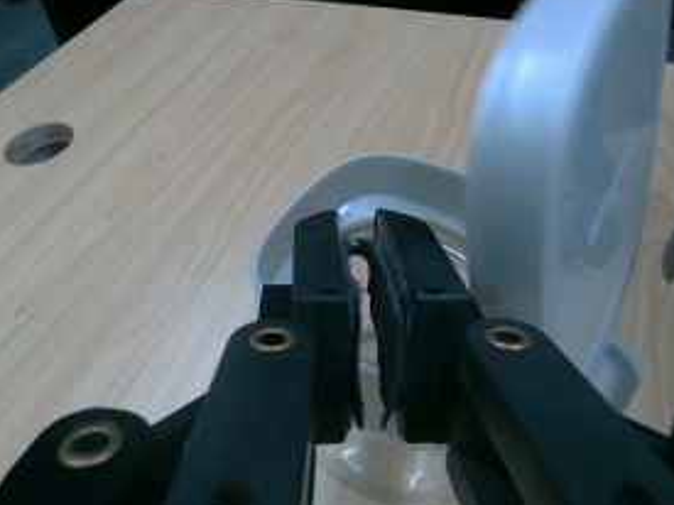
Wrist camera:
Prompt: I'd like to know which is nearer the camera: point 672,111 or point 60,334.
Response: Point 60,334

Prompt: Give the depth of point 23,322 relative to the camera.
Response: 27.2 centimetres

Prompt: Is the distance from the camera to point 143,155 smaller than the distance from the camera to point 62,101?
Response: Yes

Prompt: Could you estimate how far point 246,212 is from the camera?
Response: 31.4 centimetres

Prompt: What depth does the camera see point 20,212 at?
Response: 32.8 centimetres

